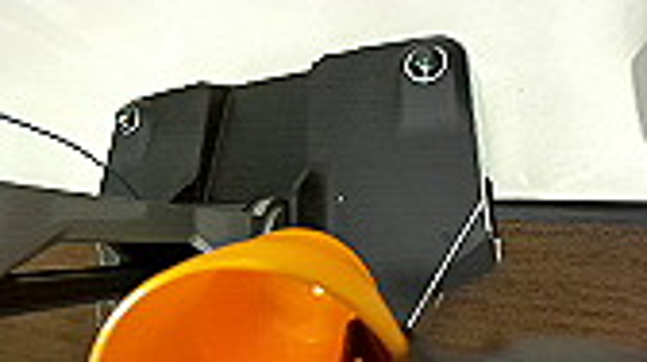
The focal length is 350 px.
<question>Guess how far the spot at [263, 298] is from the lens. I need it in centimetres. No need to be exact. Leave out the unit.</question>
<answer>16</answer>
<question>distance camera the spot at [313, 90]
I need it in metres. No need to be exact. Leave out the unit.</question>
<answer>0.52</answer>
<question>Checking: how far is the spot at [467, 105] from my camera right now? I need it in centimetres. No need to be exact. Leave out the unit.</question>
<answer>44</answer>
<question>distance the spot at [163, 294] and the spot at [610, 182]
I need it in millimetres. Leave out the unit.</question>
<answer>749</answer>
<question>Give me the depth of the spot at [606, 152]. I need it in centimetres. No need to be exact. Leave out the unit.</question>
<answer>62</answer>
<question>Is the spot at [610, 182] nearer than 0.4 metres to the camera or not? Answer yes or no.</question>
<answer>no</answer>
